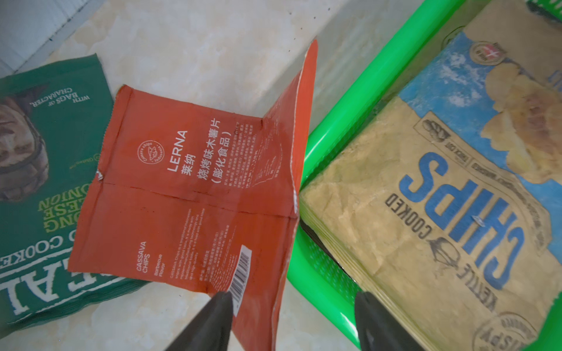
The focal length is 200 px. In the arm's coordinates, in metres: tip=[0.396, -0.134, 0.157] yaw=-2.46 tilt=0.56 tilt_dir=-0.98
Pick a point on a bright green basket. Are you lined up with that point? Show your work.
Bright green basket: pixel (317, 277)
Going straight down, the gripper lands at: (280, 243)
Gap right in the picture: about 0.026 m
Gap up in the picture: about -0.011 m
Picture right, in the arm's axes = (cos(yaw), sin(yaw)) = (cos(-2.46), sin(-2.46)) = (-0.777, -0.630)
Picture up, in the arm's axes = (-sin(yaw), cos(yaw)) = (0.630, -0.777)
Move = gap right * picture right + gap up * picture up = 0.026 * (-0.777, -0.630) + (-0.011) * (0.630, -0.777) = (-0.027, -0.008) m
New position = tip + move = (0.396, -0.134) + (-0.027, -0.008) = (0.369, -0.142) m
Distance to move = sqrt((-0.027)^2 + (-0.008)^2) = 0.028 m
Lined up (within 0.02 m)? 0.028 >= 0.02, so no
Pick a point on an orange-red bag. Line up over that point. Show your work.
Orange-red bag: pixel (190, 213)
Going straight down, the gripper lands at: (280, 243)
Gap right in the picture: about -0.101 m
Gap up in the picture: about 0.031 m
Picture right, in the arm's axes = (cos(yaw), sin(yaw)) = (cos(-2.46), sin(-2.46)) = (-0.777, -0.630)
Picture up, in the arm's axes = (-sin(yaw), cos(yaw)) = (0.630, -0.777)
Move = gap right * picture right + gap up * picture up = -0.101 * (-0.777, -0.630) + 0.031 * (0.630, -0.777) = (0.098, 0.040) m
New position = tip + move = (0.396, -0.134) + (0.098, 0.040) = (0.494, -0.094) m
Distance to move = sqrt(0.098^2 + 0.040^2) = 0.106 m
Lined up before the move (within 0.02 m)? 0.106 >= 0.02, so no
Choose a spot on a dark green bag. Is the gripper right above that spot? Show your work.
Dark green bag: pixel (55, 100)
Going straight down, the gripper lands at: (280, 243)
Gap right in the picture: about -0.255 m
Gap up in the picture: about 0.151 m
Picture right, in the arm's axes = (cos(yaw), sin(yaw)) = (cos(-2.46), sin(-2.46)) = (-0.777, -0.630)
Picture up, in the arm's axes = (-sin(yaw), cos(yaw)) = (0.630, -0.777)
Move = gap right * picture right + gap up * picture up = -0.255 * (-0.777, -0.630) + 0.151 * (0.630, -0.777) = (0.293, 0.043) m
New position = tip + move = (0.396, -0.134) + (0.293, 0.043) = (0.689, -0.091) m
Distance to move = sqrt(0.293^2 + 0.043^2) = 0.296 m
Lined up (within 0.02 m)? 0.296 >= 0.02, so no
